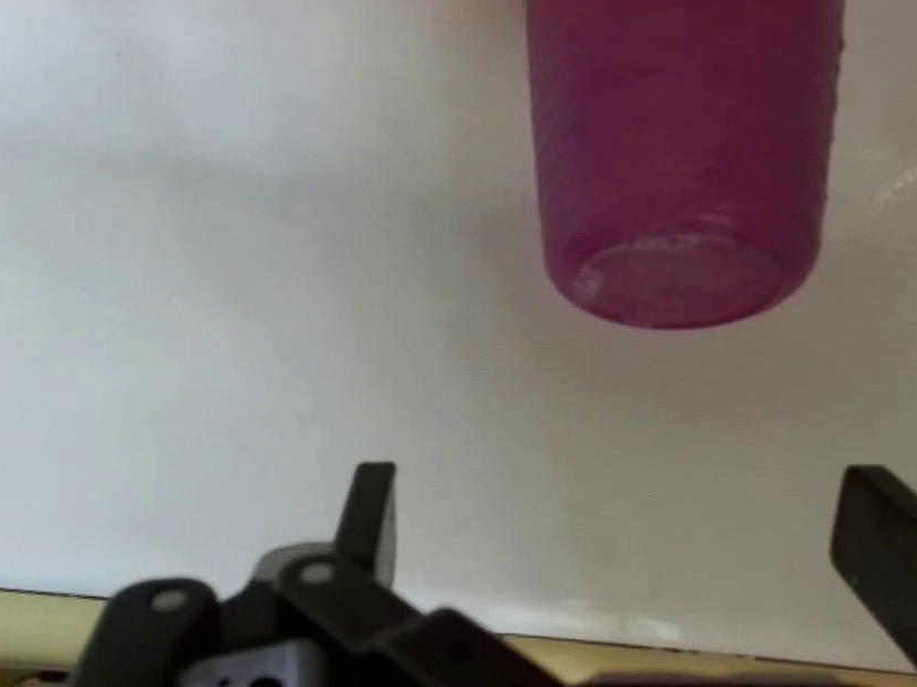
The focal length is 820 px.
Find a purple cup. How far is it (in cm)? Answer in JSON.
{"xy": [686, 162], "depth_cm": 15.3}
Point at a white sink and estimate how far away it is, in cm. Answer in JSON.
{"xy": [74, 392], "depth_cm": 23.4}
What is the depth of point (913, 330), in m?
0.265
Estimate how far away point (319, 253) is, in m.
0.248
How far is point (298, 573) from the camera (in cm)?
11.3
